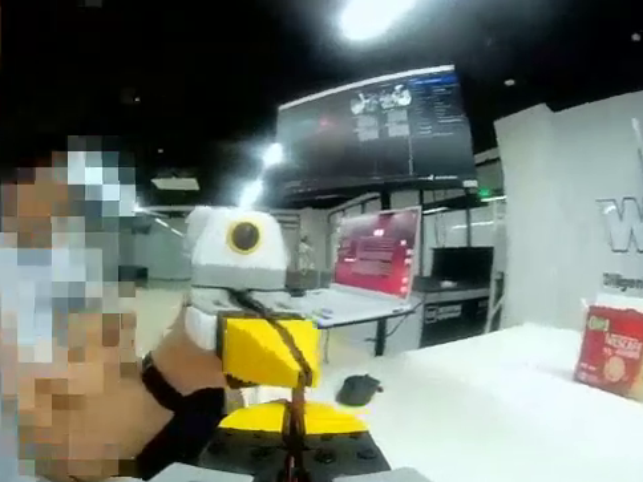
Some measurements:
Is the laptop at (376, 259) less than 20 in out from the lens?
no
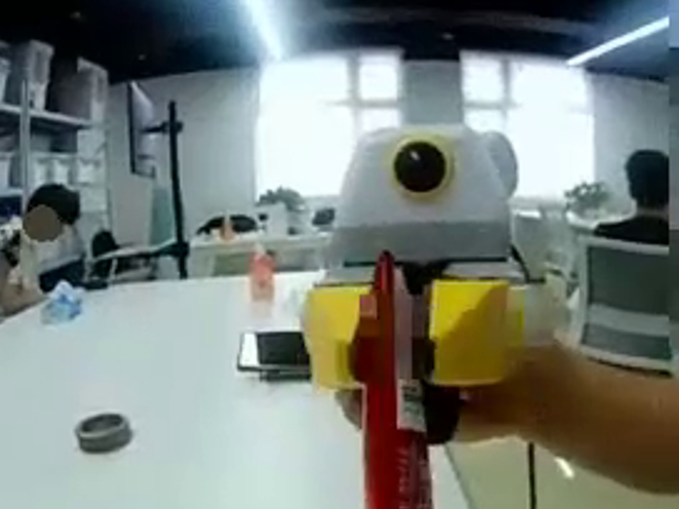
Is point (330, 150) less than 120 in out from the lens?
no
